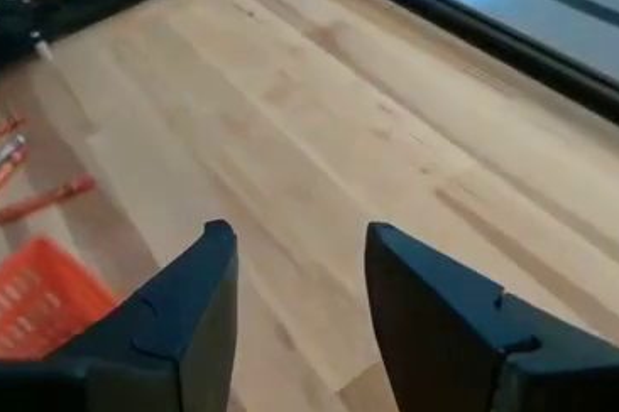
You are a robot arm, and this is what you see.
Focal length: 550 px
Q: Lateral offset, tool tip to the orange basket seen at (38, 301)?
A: 14.7 cm to the left.
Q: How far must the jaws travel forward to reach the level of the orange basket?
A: 18.8 cm.
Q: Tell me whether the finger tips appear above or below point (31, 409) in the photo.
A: Above.
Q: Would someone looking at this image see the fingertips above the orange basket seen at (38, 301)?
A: Yes.
